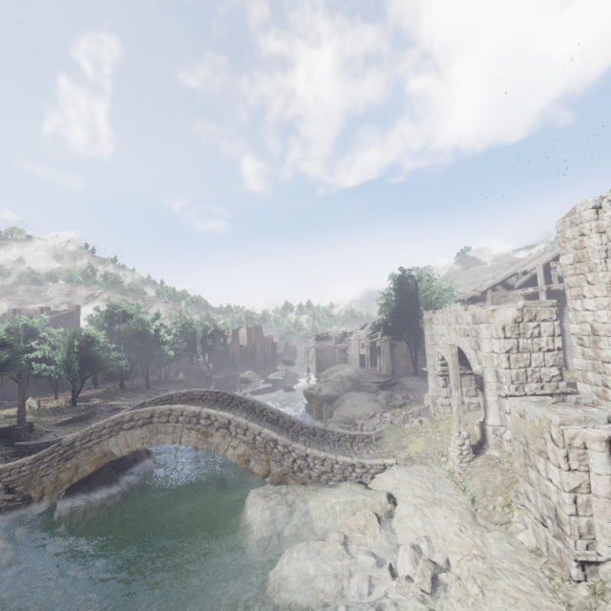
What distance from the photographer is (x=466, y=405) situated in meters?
17.9

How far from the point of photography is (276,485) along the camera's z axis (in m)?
13.5

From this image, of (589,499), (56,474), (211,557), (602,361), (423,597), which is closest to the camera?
(589,499)

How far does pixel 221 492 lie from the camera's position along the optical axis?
1582cm

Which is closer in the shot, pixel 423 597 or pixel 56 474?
pixel 423 597

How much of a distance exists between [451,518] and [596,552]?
11.9 ft

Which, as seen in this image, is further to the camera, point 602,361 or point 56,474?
point 56,474

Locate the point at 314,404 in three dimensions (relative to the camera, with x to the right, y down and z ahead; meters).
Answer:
(0.89, 9.70, 29.98)

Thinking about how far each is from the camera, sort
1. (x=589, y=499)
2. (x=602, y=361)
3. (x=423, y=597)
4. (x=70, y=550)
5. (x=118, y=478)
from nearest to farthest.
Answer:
1. (x=589, y=499)
2. (x=423, y=597)
3. (x=602, y=361)
4. (x=70, y=550)
5. (x=118, y=478)

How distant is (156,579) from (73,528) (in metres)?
5.56

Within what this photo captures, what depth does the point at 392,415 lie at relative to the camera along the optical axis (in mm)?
20109

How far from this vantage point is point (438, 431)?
52.8 ft

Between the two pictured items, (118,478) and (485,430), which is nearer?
(485,430)

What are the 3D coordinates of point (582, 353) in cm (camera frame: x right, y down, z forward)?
(831, 144, 916)

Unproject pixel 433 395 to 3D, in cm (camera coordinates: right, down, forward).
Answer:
(785, 552, 1869)

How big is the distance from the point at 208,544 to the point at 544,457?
11925mm

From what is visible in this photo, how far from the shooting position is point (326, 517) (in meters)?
11.0

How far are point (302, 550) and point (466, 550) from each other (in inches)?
190

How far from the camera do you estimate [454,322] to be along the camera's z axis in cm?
1638

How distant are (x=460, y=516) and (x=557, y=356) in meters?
7.83

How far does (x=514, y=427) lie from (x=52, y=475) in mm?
18239

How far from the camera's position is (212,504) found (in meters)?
14.6

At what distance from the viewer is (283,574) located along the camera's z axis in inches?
362
